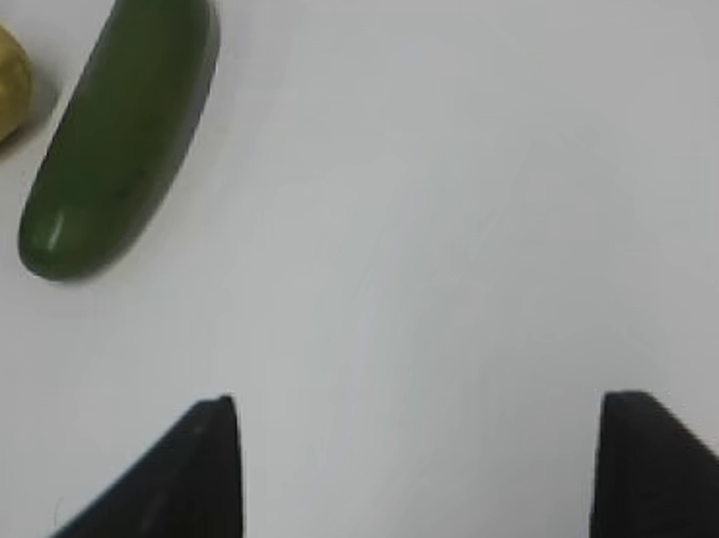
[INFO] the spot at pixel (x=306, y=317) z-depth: 39.3 cm.
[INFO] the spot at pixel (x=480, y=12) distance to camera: 48.6 cm.
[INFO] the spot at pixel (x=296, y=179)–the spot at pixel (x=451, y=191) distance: 7.1 cm.
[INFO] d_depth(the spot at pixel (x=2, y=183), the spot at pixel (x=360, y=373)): 6.8 cm.
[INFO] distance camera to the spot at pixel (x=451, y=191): 42.4 cm.
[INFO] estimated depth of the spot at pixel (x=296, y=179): 43.4 cm.
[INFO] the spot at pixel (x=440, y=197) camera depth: 42.2 cm.
